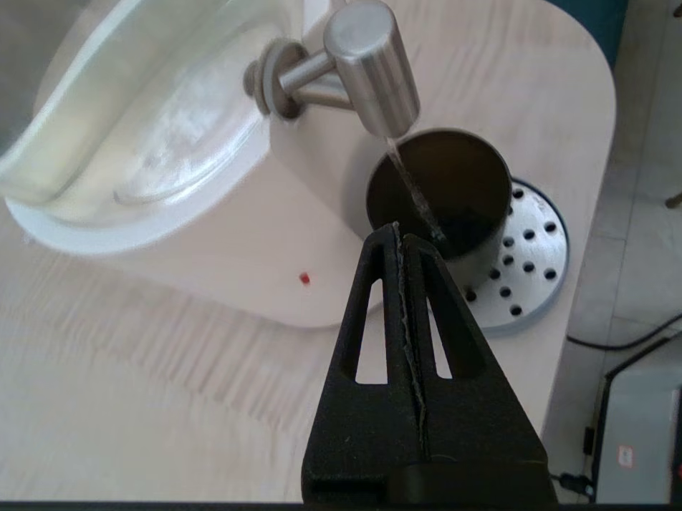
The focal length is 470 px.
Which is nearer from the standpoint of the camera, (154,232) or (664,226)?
(154,232)

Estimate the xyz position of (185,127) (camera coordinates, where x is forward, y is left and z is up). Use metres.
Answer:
(0.195, 0.064, 0.053)

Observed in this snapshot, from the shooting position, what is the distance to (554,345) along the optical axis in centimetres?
34.4

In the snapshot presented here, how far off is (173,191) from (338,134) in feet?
0.29

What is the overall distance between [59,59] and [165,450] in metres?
0.39

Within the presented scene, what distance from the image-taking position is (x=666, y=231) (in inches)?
39.78

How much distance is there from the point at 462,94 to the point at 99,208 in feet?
1.14

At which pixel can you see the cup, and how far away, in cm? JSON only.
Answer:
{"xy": [445, 192], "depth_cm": 27.2}

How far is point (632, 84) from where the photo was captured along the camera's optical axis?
1127mm

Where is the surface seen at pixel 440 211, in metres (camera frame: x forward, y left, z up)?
(0.278, -0.059, 0.026)

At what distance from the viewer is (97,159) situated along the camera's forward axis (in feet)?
0.62

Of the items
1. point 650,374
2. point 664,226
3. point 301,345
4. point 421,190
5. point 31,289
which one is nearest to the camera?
point 421,190

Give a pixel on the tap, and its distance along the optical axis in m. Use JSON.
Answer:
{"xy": [371, 67], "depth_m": 0.160}

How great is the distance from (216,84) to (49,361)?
0.49 meters

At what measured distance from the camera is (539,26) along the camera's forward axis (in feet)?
1.42

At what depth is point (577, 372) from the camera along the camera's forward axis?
3.252 ft

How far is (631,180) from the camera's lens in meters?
1.07

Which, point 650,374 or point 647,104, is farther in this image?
point 647,104

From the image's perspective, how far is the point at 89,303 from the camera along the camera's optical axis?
544 mm
